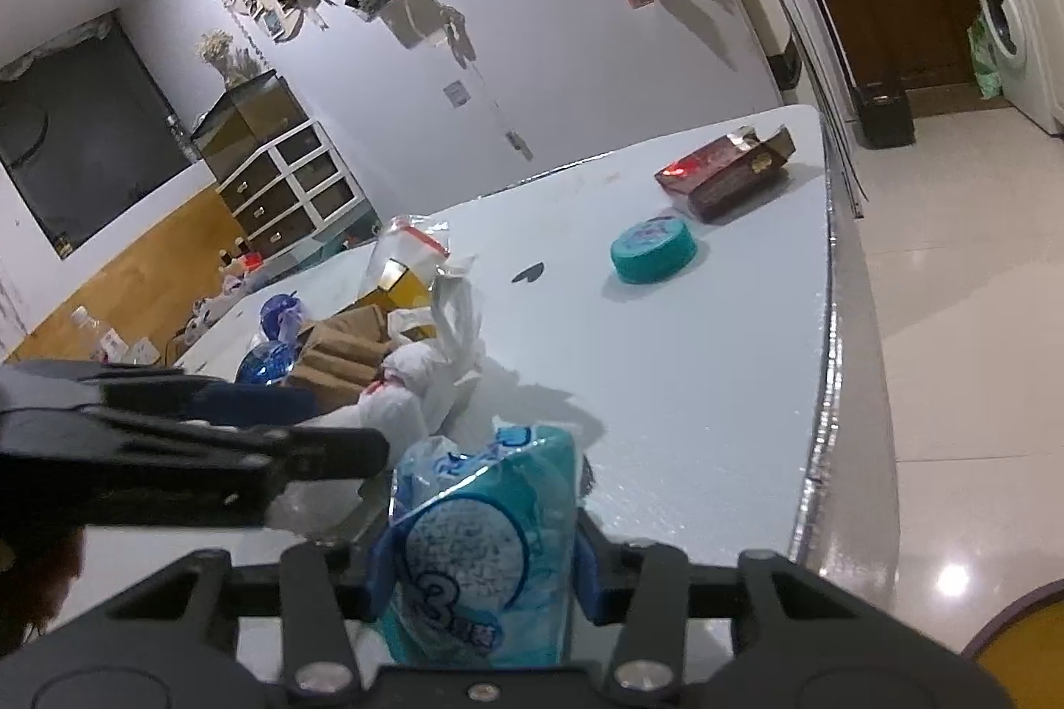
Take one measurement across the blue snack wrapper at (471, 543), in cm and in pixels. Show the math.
True size ≈ 4.0 cm
Edges: (393, 539), (572, 550)
Size in pixels = sqrt((572 - 393)^2 + (550 - 539)^2) = 179 px
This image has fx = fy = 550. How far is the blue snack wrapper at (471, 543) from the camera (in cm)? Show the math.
Depth = focal length * true size / size in pixels = 550 * 4.0 / 179 = 12.3 cm
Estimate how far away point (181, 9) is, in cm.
126.6
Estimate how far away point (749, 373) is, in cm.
19.5
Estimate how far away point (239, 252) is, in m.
1.72
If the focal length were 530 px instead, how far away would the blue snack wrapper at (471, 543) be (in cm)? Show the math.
Depth = focal length * true size / size in pixels = 530 * 4.0 / 179 = 11.8 cm
